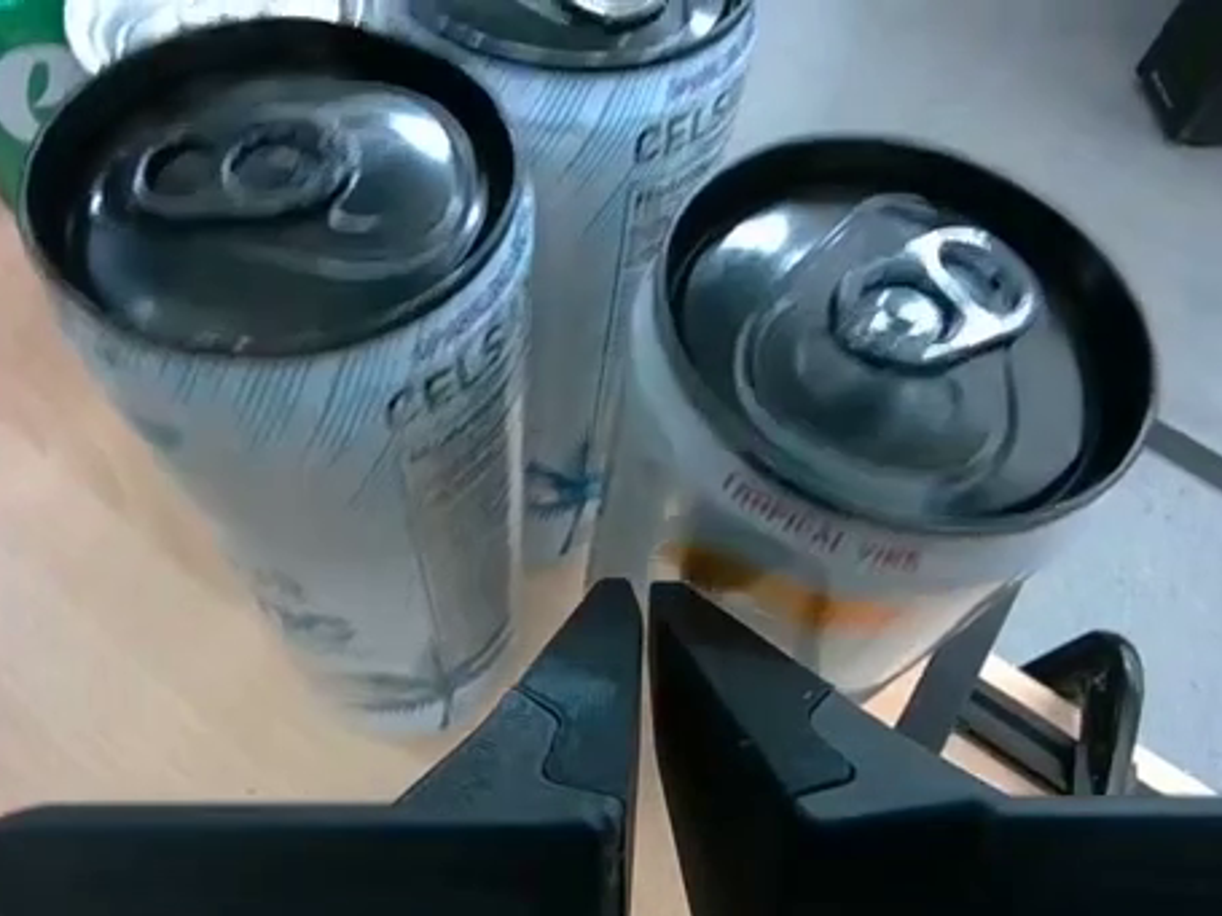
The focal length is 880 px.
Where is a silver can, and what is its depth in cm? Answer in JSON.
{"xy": [611, 76], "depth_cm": 11.2}
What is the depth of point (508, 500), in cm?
14.0
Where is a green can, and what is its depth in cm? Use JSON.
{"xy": [6, 71], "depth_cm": 19.3}
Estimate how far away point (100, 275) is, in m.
0.089
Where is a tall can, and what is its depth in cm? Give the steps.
Pixel: (280, 210)
Endpoints: (173, 472), (530, 213)
Apparent size = √((530 − 173)² + (472 − 213)²) = 441 px
Actual size ≈ 5.1 cm
Distance = focal length × actual size / apparent size = 880 × 5.1 / 441 = 10.2 cm
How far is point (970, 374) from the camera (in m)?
0.105
